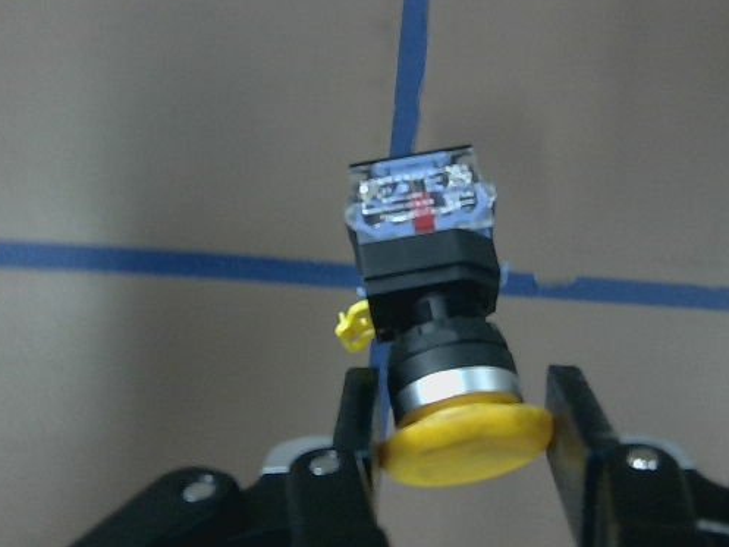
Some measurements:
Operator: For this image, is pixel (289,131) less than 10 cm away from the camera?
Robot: Nope.
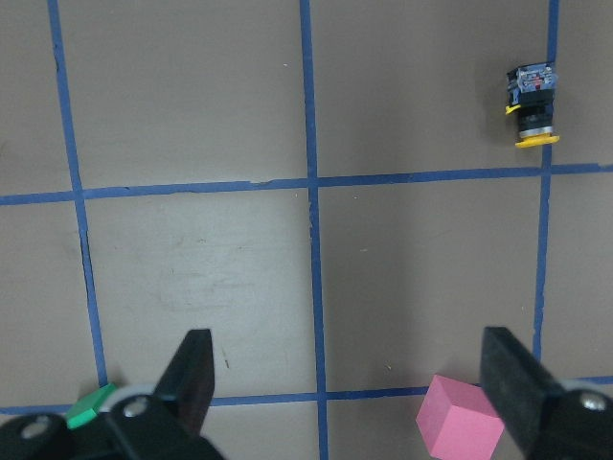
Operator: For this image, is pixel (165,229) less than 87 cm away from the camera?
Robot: Yep.
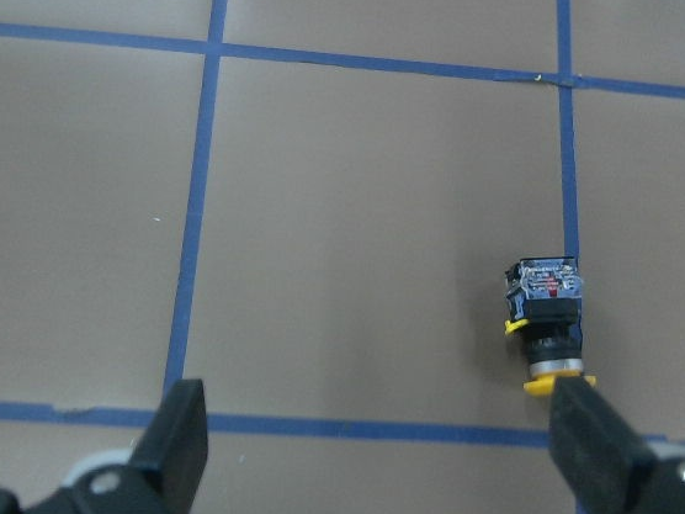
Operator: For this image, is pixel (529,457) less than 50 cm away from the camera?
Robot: Yep.
